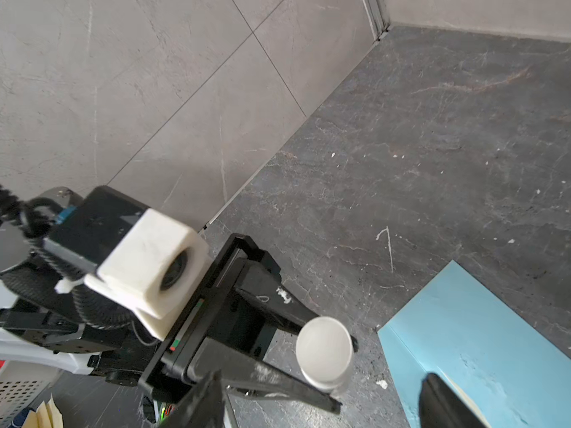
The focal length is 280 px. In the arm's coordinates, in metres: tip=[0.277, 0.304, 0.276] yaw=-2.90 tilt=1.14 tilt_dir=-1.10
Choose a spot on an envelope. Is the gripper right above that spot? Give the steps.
Envelope: at (548, 364)
Going straight down, the gripper lands at: (343, 391)
Error right in the picture ≈ 0.112 m
Error up in the picture ≈ 0.038 m
Picture right, in the arm's axes = (cos(yaw), sin(yaw)) = (cos(-2.90), sin(-2.90)) = (-0.971, -0.239)
Picture up, in the arm's axes = (-sin(yaw), cos(yaw)) = (0.239, -0.971)
Move = error right · picture right + error up · picture up = 0.112 · (-0.971, -0.239) + 0.038 · (0.239, -0.971) = (-0.100, -0.064) m
Goal = tip + move = (0.277, 0.304) + (-0.100, -0.064) = (0.177, 0.240) m
Distance to move = √((-0.100)² + (-0.064)²) = 0.119 m
Lined up (within 0.02 m)? 0.119 ≥ 0.02, so no
